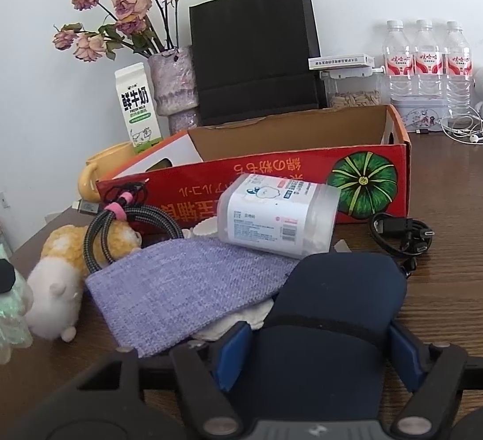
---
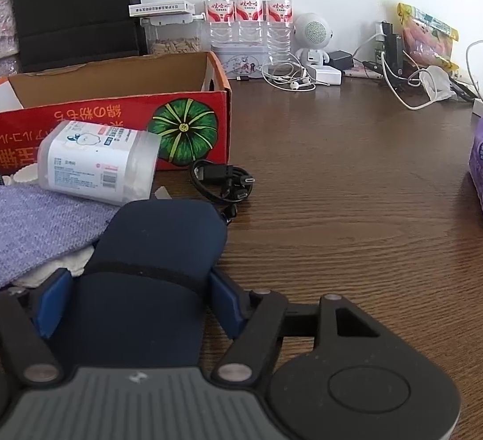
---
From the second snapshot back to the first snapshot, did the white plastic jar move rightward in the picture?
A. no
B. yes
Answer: B
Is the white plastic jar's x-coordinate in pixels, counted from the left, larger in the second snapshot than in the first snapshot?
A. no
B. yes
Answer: A
